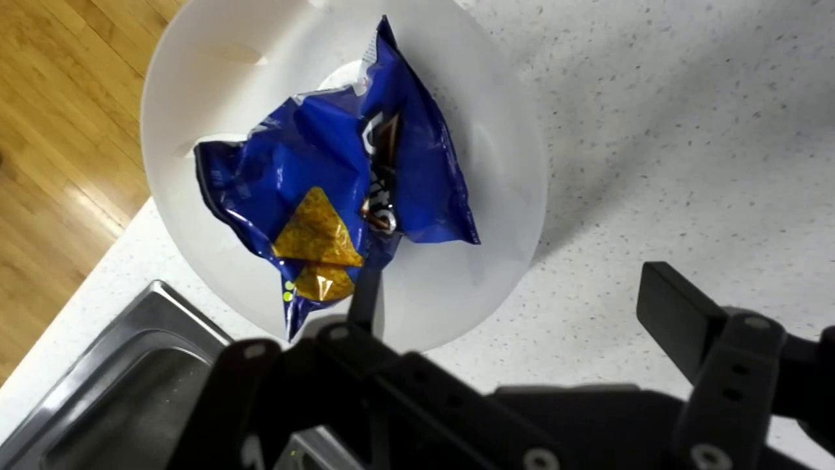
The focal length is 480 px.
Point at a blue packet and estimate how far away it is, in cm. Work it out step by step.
Pixel: (340, 180)
Opposite edges: (241, 240), (444, 122)
Apparent size = √((444 − 241)² + (240 − 122)²) = 235 px
Physical size ≈ 10.3 cm
Distance from the camera = focal length × physical size ÷ apparent size = 480 × 10.3 ÷ 235 = 21.0 cm
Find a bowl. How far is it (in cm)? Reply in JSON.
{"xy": [248, 53], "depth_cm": 26.5}
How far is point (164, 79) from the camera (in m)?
0.236
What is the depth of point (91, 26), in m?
1.529
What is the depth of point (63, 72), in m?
1.618
